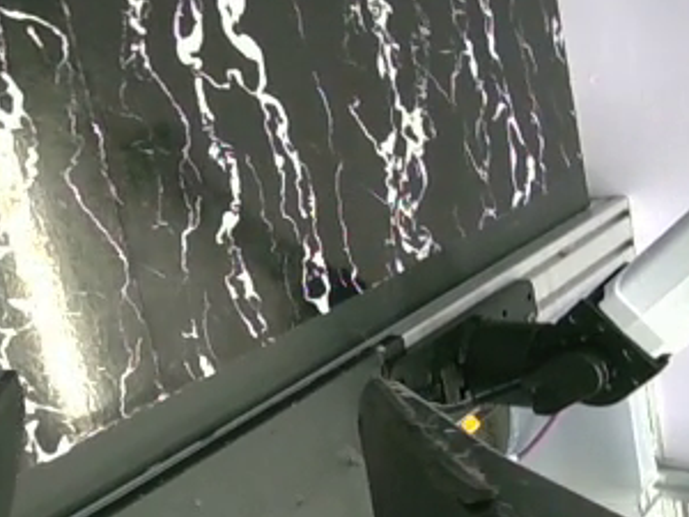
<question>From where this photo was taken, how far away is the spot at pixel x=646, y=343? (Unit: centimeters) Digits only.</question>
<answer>57.0</answer>
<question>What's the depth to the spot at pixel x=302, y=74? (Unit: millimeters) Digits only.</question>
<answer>571</answer>
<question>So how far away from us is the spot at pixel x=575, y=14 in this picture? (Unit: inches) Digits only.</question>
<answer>34.9</answer>
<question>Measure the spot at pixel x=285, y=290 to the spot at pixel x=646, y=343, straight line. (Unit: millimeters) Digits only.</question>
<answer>219</answer>
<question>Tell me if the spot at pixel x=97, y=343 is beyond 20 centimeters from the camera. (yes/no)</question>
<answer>Yes.</answer>
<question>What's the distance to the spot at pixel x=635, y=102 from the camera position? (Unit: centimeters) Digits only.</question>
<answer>89.2</answer>
